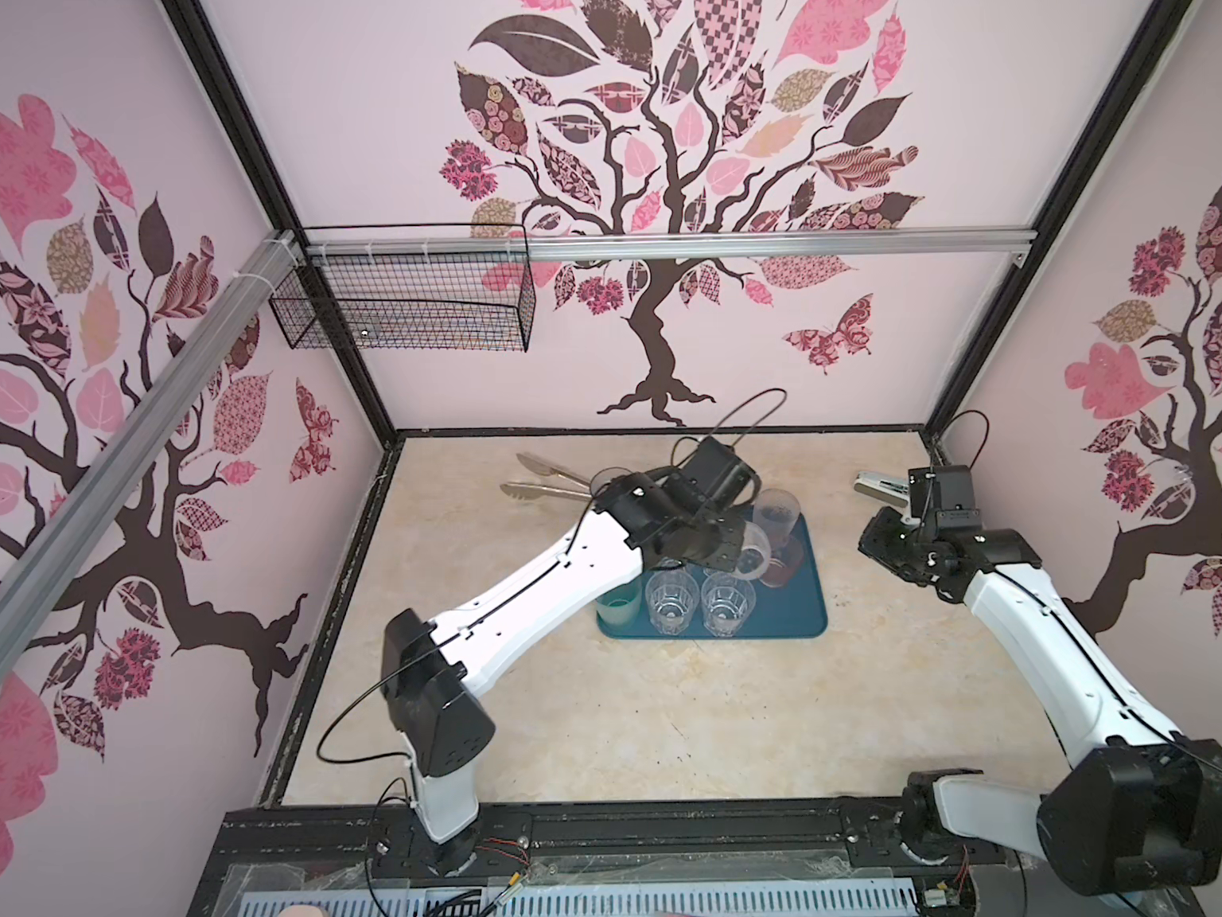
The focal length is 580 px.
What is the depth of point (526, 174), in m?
0.867
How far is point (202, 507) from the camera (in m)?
0.751
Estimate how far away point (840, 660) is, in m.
0.916
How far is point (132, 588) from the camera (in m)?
0.646
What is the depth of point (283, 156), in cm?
83.9
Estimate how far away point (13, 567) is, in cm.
51.4
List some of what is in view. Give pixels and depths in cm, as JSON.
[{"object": "black wire basket", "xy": [367, 283], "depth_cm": 95.2}]
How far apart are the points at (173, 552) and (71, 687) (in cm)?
17.6
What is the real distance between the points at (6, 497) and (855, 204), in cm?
109.8
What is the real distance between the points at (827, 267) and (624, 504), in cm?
71.6
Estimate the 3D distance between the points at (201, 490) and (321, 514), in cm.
26.0
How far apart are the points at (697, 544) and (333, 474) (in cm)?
77.7
